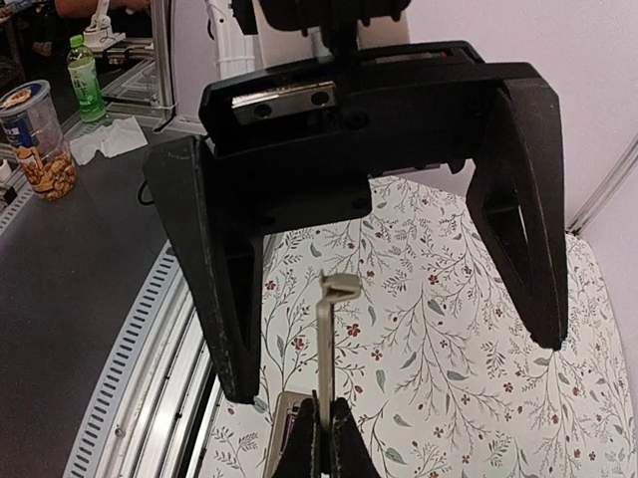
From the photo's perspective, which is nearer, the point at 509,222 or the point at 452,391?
the point at 509,222

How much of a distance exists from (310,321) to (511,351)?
315 millimetres

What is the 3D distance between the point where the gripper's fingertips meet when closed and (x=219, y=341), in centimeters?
3.8

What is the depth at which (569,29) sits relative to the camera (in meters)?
0.41

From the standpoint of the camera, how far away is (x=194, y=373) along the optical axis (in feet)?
1.21

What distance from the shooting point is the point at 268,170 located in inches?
4.86

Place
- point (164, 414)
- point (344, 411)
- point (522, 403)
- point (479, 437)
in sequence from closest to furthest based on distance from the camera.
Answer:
point (344, 411) < point (164, 414) < point (479, 437) < point (522, 403)

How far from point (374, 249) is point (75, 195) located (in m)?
0.54

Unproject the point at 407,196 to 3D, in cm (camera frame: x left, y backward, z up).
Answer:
(-16.6, -63.4, 7.7)

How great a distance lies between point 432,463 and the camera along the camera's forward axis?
0.33m

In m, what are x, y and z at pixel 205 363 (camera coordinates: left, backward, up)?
(0.139, -0.378, -0.154)

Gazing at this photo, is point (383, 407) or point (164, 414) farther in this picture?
point (383, 407)

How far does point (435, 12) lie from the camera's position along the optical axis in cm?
46.6

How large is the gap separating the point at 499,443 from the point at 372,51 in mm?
475

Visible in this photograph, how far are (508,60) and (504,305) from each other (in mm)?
433

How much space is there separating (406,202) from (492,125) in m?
0.53

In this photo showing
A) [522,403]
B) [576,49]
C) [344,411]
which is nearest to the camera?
[344,411]

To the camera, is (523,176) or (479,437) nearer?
(523,176)

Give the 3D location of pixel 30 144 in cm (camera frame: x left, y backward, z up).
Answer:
(46.5, -39.4, 14.7)

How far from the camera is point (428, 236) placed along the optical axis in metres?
0.57

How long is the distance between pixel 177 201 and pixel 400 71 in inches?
3.09

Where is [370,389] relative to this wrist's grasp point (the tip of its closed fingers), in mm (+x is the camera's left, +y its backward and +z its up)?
(-60, -296, -137)

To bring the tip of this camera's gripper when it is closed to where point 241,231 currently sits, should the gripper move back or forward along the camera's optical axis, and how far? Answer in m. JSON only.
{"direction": "forward", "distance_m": 0.026}

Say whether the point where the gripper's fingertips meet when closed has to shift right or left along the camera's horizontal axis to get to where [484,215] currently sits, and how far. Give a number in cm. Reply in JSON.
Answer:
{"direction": "right", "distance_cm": 6.5}

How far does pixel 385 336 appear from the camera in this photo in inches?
17.38

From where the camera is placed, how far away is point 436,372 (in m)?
0.41

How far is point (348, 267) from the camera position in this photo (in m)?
0.51
